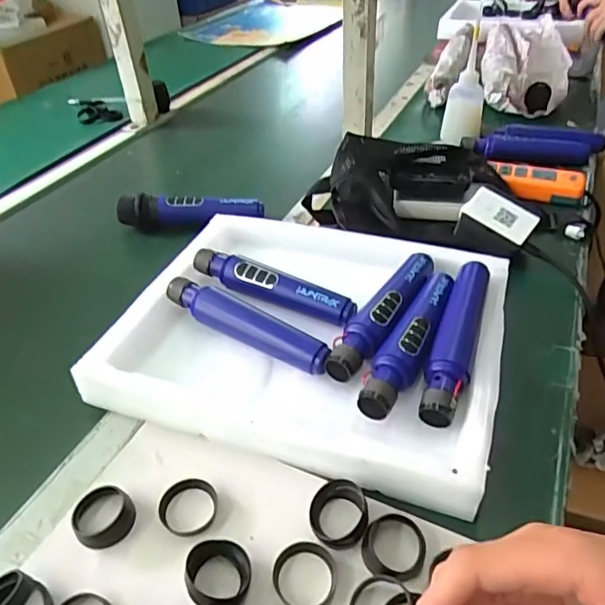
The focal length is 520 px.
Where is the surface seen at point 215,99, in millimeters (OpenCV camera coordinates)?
(-190, -444, 1132)

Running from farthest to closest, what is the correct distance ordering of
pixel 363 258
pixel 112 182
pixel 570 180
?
1. pixel 112 182
2. pixel 570 180
3. pixel 363 258

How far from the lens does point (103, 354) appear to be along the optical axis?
0.477 m

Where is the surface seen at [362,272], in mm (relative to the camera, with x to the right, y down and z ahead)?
(72, -36, 622)

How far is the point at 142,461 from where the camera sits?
444 mm

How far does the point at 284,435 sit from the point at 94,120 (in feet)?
3.108

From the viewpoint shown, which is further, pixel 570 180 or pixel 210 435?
pixel 570 180

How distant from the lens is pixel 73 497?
419 millimetres

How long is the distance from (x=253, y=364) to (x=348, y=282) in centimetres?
19.2

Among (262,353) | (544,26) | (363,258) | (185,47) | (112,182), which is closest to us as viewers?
(262,353)

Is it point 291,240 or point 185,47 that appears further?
point 185,47

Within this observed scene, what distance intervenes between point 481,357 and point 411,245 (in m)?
0.174

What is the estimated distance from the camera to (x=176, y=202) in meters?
0.728

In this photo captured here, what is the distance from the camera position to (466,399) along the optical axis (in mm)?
433

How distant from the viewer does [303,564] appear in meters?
0.372

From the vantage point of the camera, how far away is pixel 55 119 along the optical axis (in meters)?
1.113

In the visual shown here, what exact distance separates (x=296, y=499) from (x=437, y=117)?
2.797ft

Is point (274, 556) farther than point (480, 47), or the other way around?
point (480, 47)

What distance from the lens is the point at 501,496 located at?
1.566ft

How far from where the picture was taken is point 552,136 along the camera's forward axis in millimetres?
823

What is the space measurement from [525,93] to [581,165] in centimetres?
22.0

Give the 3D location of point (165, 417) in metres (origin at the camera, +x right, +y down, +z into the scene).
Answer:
(-0.121, 0.101, 0.458)

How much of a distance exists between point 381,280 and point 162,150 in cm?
64.6
